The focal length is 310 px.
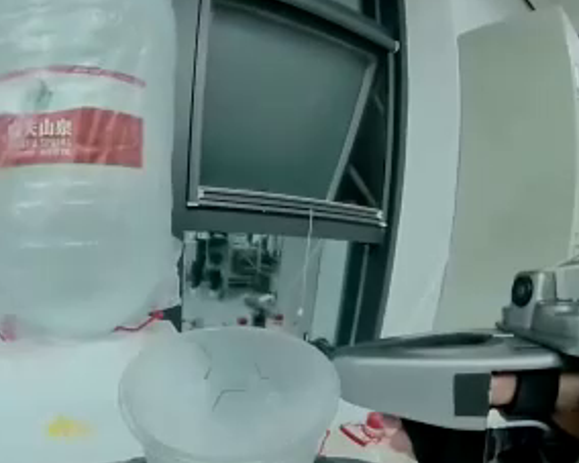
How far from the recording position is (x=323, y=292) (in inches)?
65.44

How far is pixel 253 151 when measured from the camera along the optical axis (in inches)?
49.22

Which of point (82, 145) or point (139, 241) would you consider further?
point (139, 241)

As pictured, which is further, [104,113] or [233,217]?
[233,217]

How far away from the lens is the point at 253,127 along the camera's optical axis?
4.011 feet

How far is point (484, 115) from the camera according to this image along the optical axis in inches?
41.41

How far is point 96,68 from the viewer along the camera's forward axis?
264 mm

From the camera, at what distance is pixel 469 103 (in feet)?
3.609

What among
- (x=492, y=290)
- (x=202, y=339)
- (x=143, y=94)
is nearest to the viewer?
(x=202, y=339)

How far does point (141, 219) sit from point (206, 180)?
2.871 feet

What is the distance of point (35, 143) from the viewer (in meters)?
0.235

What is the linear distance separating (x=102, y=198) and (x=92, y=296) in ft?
0.342

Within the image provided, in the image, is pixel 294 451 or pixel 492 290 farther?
pixel 492 290

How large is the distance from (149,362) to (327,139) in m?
1.438

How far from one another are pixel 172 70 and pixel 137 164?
0.508ft

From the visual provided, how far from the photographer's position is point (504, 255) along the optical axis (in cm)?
94.9

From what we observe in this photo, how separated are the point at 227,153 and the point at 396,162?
70.0 cm

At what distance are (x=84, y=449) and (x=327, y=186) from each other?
4.624 ft

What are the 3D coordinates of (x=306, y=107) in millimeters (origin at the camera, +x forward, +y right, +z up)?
(1327, 81, 525)

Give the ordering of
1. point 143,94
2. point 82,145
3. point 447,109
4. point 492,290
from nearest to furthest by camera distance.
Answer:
point 82,145, point 143,94, point 492,290, point 447,109

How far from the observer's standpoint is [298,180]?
140.8 cm

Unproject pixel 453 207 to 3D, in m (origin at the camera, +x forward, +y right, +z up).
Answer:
(1.134, 0.604, 0.107)

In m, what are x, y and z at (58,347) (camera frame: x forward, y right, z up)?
(0.274, -0.267, -0.125)
